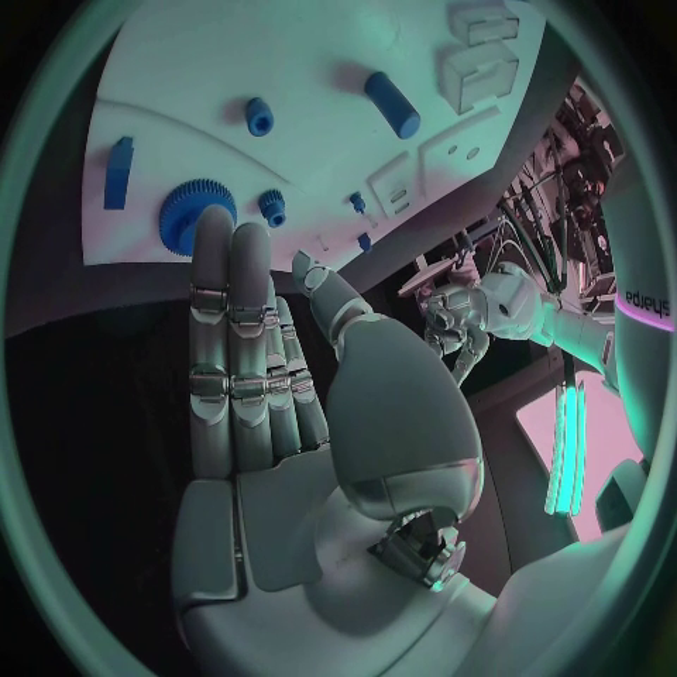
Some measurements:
Operator: Which is at a greater distance from the camera, the blue gear at (x=195, y=213) or the short knob at (x=272, y=208)?
Robot: the short knob
Operator: Estimate the camera's range to the point at (x=270, y=223).
Robot: approx. 146 millimetres
Operator: Check whether the distance from the camera to the point at (x=320, y=255) is below 700 millimetres.
Robot: yes
